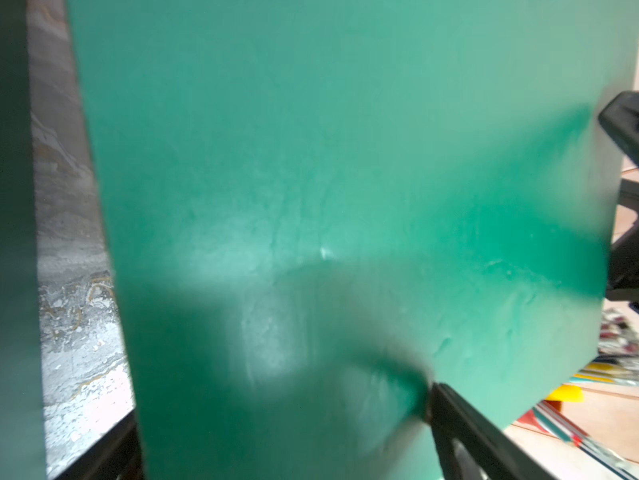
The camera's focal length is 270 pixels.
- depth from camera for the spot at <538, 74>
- 0.106 meters.
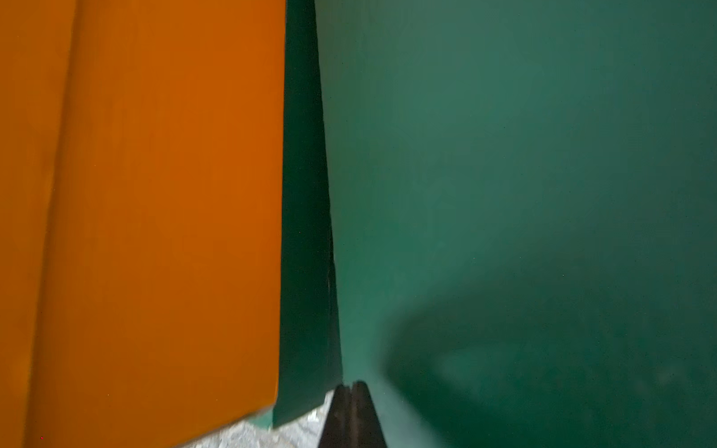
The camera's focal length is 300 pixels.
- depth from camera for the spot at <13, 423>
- 0.064 meters.
